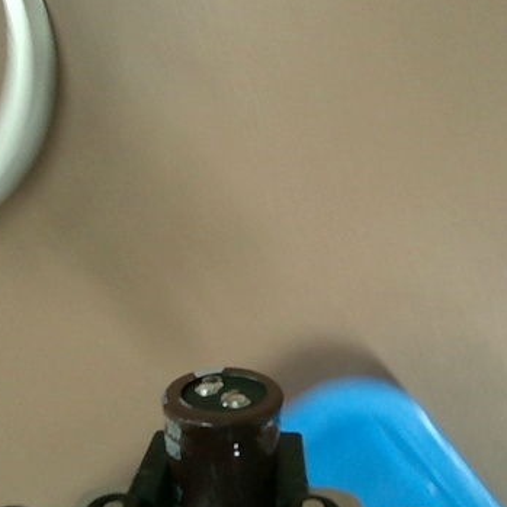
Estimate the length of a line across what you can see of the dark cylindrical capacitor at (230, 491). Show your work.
True span: about 2.3 cm
Endpoints: (176, 491), (273, 491)
Span in the image = 273 - 176 = 97 px
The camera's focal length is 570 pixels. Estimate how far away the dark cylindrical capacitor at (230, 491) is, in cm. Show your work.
Distance from the camera = focal length * true span / span in the image = 570 * 2.3 / 97 = 13.5 cm
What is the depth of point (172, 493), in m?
0.145
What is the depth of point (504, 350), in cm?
26.5
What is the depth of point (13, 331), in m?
0.281
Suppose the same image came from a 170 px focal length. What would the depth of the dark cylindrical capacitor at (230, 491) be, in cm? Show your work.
Distance from the camera = focal length * true span / span in the image = 170 * 2.3 / 97 = 4.0 cm
